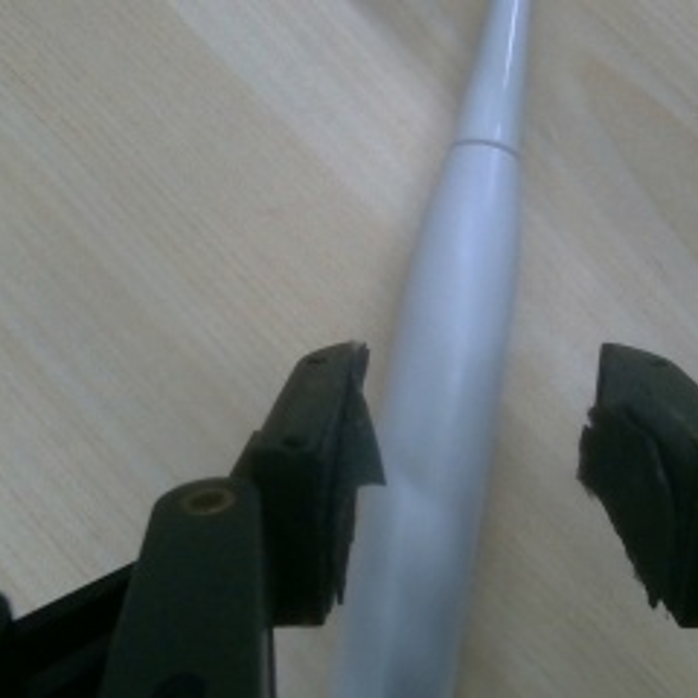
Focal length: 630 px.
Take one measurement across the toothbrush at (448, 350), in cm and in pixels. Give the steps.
Actual size ≈ 2.3 cm
Endpoints: (396, 342), (503, 360)
Size in the image = sqrt((503 - 396)^2 + (360 - 342)^2) = 109 px
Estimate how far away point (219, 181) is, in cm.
15.6
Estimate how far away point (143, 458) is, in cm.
15.1
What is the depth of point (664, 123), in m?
0.157
